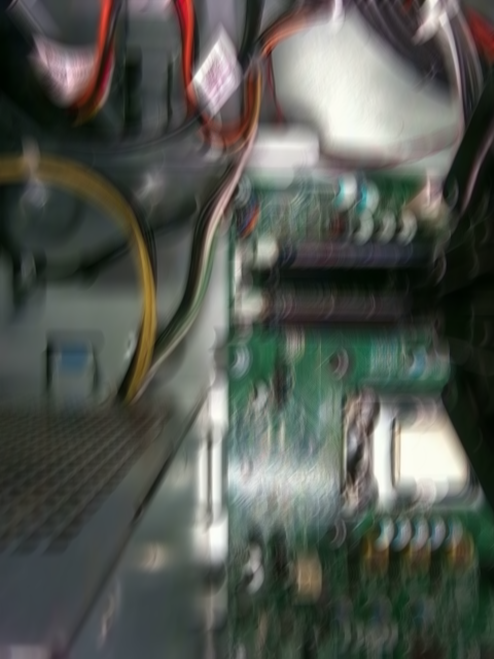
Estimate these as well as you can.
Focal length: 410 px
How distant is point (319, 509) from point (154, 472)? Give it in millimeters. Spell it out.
one hundred eighteen millimetres
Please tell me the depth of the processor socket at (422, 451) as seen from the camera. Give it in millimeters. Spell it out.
one hundred seventy-three millimetres
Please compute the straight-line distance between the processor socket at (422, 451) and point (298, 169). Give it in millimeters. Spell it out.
one hundred thirty-five millimetres
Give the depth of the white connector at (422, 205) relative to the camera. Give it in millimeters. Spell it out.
one hundred fifty-seven millimetres
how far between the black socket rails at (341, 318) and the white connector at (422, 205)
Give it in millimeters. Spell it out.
fifty-four millimetres
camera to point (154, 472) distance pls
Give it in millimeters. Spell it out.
eighty-three millimetres
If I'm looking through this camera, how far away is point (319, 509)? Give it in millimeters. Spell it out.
one hundred seventy-eight millimetres
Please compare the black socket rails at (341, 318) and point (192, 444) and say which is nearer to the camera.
point (192, 444)
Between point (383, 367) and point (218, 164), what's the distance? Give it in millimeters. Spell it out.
one hundred sixteen millimetres
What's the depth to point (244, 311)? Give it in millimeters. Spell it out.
one hundred sixty-five millimetres
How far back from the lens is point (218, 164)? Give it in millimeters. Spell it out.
one hundred eighty-four millimetres
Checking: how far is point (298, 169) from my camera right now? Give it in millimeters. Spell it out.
one hundred eighty-three millimetres
